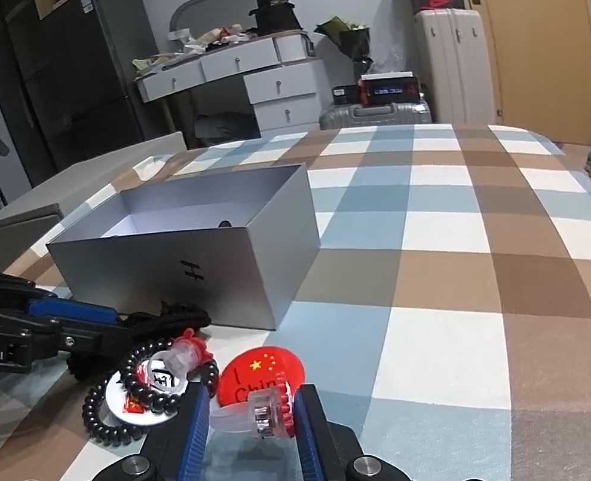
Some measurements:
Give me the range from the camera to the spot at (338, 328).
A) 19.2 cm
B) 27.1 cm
A) 19.2 cm

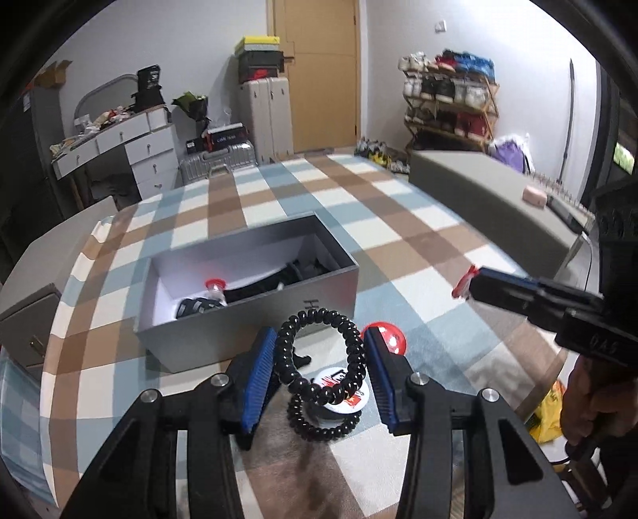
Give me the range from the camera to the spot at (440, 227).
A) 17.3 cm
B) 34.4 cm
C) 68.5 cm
B) 34.4 cm

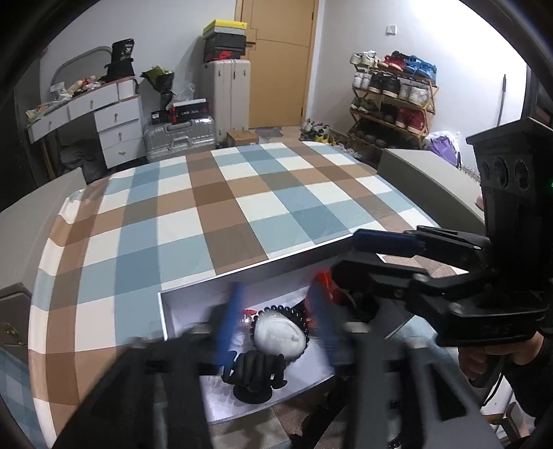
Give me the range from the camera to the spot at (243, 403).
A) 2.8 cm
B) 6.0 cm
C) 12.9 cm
C) 12.9 cm

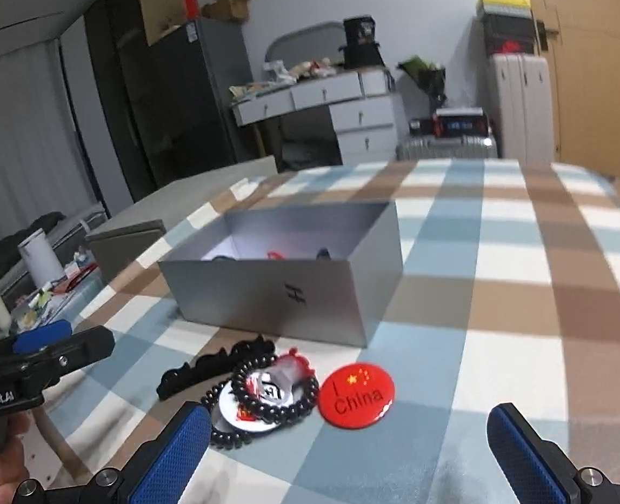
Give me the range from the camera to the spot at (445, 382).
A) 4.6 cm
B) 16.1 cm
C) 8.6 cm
B) 16.1 cm

